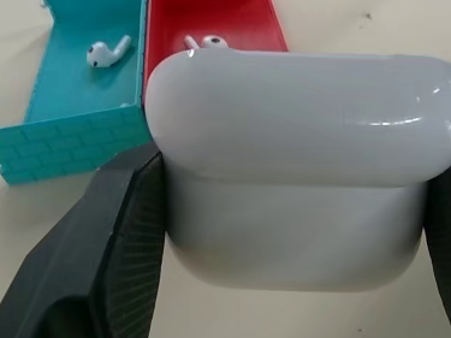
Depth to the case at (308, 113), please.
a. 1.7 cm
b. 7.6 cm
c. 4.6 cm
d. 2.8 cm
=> b
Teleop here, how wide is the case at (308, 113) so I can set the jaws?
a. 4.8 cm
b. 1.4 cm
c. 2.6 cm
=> a
